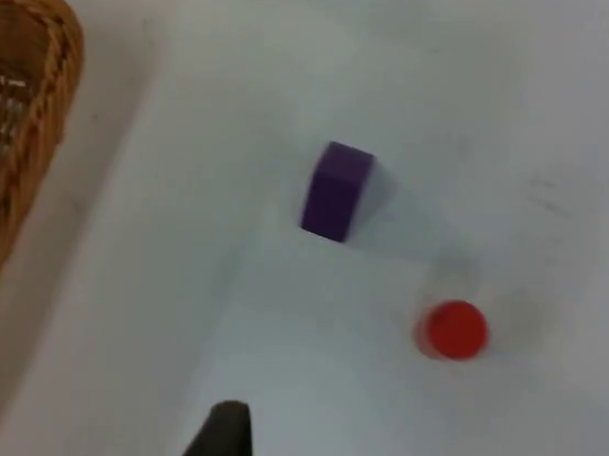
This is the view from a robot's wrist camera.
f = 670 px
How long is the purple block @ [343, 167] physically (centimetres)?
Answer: ~5.5 cm
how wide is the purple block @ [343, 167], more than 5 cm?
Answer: no
